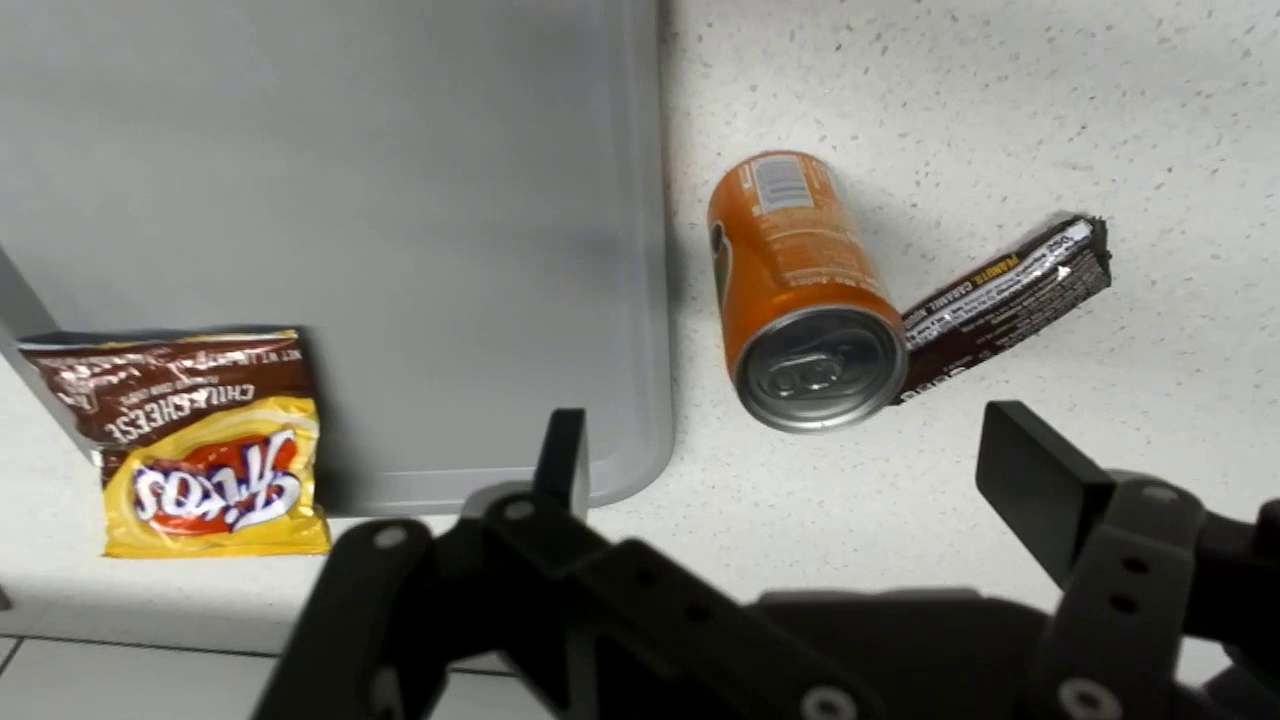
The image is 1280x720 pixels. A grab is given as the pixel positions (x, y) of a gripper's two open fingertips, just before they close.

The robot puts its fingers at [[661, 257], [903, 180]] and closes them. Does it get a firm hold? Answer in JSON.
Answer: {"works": false, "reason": "slips"}

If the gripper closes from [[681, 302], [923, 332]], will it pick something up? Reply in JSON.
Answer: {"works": true}

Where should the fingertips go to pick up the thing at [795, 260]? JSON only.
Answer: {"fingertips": [[696, 345], [920, 281]]}

